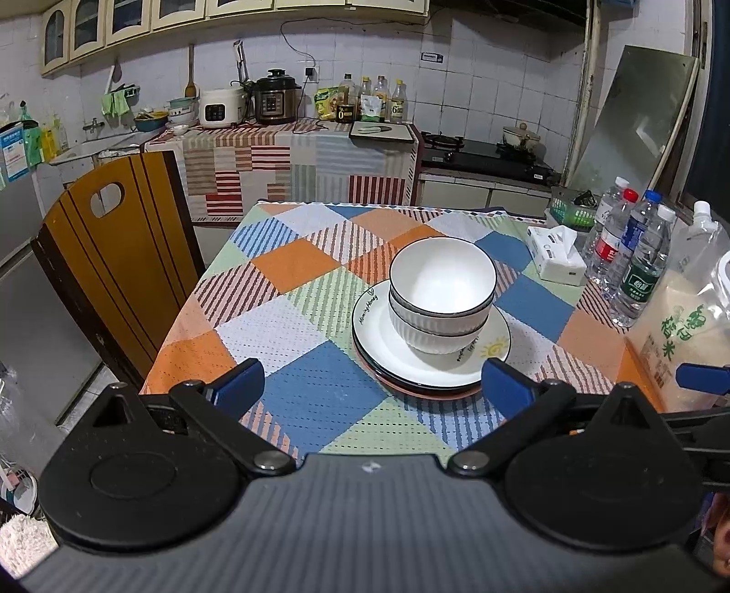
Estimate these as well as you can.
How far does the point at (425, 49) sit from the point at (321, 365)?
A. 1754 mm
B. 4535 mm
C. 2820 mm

A.

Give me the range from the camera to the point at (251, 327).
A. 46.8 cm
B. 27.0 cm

A.

